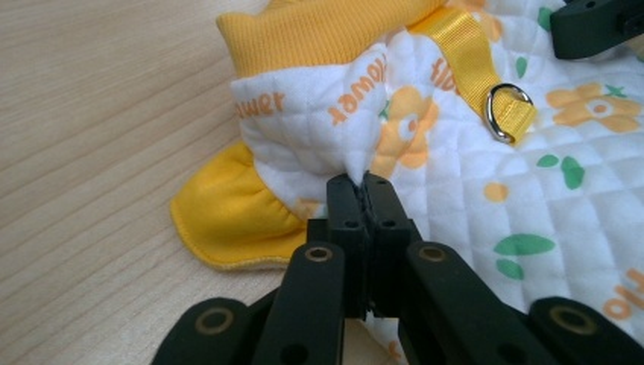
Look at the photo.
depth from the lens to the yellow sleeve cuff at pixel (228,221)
Approx. 115mm
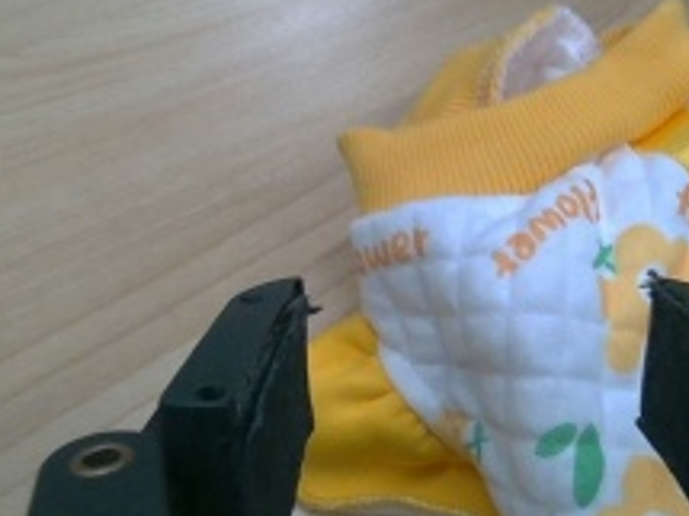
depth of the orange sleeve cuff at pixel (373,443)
Approx. 150mm
